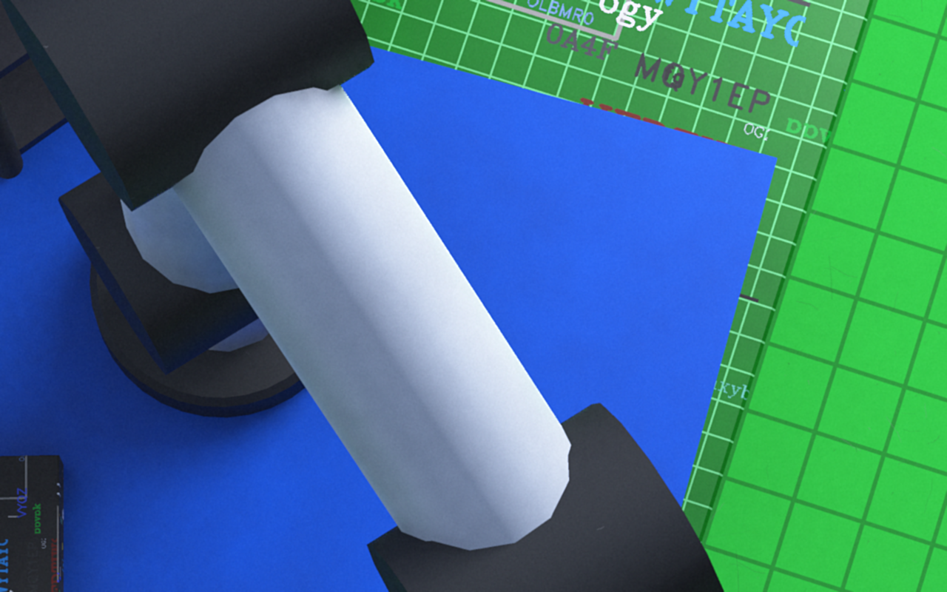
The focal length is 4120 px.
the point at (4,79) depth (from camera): 2.15 m
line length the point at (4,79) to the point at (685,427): 0.40 m
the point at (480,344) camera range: 1.64 m
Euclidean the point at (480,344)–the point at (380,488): 0.07 m
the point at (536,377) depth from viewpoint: 2.13 m
